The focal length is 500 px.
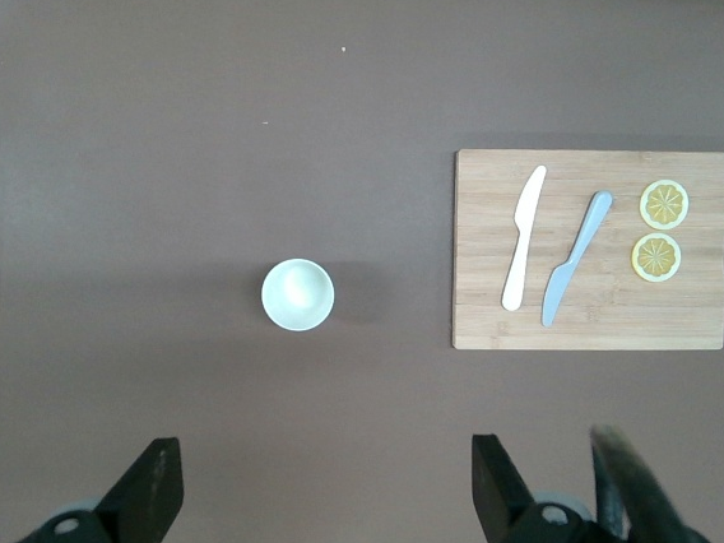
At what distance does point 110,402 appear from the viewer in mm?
606

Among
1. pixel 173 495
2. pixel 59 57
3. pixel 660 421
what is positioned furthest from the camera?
pixel 660 421

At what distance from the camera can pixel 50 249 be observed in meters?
0.591

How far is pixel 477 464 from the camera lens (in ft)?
0.459

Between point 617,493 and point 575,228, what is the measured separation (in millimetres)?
530

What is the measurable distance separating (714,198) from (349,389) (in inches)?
19.47

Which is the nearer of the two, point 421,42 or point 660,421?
point 421,42

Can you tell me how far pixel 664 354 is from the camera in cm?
60.9

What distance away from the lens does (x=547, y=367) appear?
1.997 ft

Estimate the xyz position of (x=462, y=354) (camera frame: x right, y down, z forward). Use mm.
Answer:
(122, 102, 606)

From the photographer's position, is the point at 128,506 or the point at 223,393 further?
the point at 223,393

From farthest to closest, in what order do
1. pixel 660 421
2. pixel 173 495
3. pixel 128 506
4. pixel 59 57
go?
1. pixel 660 421
2. pixel 59 57
3. pixel 173 495
4. pixel 128 506

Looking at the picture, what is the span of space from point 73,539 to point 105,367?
0.569m

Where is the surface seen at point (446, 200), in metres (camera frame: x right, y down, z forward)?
(0.102, -0.085, 0.592)

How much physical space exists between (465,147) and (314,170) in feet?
0.601

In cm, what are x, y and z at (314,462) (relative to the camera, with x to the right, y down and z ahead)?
(-5.9, 23.7, 61.5)

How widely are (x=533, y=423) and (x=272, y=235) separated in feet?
1.302

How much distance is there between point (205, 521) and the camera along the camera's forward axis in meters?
0.619

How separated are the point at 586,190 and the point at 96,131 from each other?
0.587m

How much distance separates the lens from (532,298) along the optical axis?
0.588 m

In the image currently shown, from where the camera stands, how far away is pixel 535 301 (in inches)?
23.16

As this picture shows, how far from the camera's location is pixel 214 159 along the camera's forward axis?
23.04 inches
